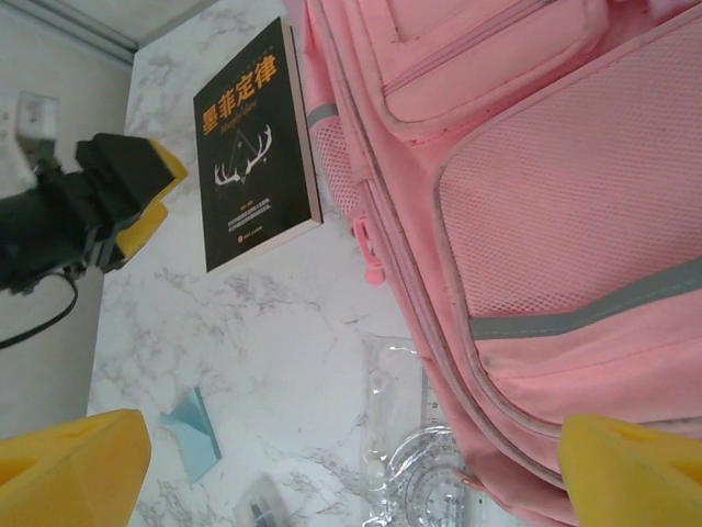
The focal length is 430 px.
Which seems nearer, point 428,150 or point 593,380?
point 593,380

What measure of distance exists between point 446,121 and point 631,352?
13.3cm

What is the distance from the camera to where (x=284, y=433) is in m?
0.356

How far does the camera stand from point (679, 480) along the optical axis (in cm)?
6.3

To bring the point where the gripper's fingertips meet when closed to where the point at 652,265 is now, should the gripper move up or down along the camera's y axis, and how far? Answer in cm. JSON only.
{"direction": "up", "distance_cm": 3.6}

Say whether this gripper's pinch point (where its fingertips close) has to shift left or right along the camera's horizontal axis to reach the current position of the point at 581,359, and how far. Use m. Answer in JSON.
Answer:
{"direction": "right", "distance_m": 0.088}

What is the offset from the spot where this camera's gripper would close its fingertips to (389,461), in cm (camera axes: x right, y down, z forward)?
(2.6, 9.7, 19.9)

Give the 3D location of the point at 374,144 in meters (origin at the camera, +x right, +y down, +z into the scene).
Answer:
(0.013, -0.067, 0.237)

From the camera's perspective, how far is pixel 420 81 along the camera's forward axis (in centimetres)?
22.4

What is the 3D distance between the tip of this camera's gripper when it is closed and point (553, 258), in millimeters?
117

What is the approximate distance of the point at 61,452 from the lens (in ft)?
0.232

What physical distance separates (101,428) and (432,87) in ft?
0.673

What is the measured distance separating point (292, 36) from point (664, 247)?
36.8cm

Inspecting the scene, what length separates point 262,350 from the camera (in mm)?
385

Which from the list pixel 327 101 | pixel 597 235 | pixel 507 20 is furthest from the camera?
pixel 327 101

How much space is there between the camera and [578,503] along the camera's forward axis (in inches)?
3.41

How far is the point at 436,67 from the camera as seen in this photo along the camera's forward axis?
22.0 cm

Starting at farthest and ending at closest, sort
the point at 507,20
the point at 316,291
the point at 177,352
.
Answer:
the point at 177,352
the point at 316,291
the point at 507,20

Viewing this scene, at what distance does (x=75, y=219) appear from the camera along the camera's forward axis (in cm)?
26.4

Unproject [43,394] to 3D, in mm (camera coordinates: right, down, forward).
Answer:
(-426, 177, 594)

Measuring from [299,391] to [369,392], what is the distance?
0.227 ft

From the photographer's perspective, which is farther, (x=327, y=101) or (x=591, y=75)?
(x=327, y=101)

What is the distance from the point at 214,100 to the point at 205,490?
0.392 meters

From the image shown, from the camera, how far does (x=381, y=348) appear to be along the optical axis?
30.9cm

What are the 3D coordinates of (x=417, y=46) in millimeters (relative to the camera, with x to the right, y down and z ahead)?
(35, -116, 227)

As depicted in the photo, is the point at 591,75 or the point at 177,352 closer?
the point at 591,75

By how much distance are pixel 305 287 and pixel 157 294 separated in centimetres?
24.1
